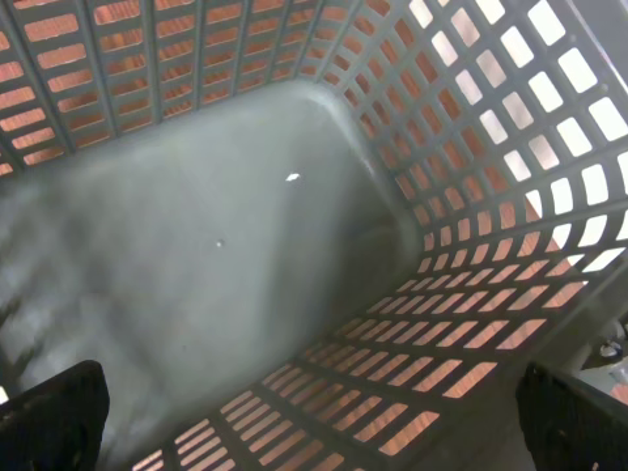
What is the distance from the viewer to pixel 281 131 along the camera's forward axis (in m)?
0.395

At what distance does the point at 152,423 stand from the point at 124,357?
0.052m

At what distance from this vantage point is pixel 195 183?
0.358 m

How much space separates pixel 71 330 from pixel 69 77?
174mm

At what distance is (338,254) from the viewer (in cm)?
38.4

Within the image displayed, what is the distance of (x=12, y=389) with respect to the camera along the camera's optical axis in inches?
11.12

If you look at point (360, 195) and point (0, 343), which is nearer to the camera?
point (0, 343)

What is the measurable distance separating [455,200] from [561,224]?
0.309 feet

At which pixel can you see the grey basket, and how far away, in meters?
[503, 196], 0.325 meters

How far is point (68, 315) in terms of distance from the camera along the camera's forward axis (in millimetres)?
305

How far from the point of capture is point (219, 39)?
0.300 meters

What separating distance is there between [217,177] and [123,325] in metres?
0.141

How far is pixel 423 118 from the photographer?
351 mm

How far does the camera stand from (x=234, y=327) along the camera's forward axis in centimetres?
34.2

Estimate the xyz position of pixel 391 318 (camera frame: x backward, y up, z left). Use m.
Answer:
(-0.323, -0.063, -0.059)

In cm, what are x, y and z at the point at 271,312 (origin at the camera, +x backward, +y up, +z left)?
(-35.4, -6.4, 3.6)
